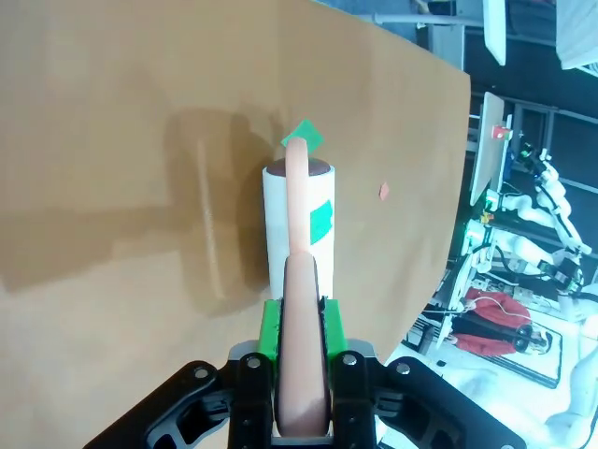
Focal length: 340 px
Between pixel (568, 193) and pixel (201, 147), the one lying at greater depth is pixel (568, 193).
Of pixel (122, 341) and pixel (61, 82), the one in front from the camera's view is pixel (61, 82).
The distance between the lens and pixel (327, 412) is 10 centimeters.
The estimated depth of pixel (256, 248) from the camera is 24 centimeters.
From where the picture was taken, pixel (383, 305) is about 52 centimeters away.
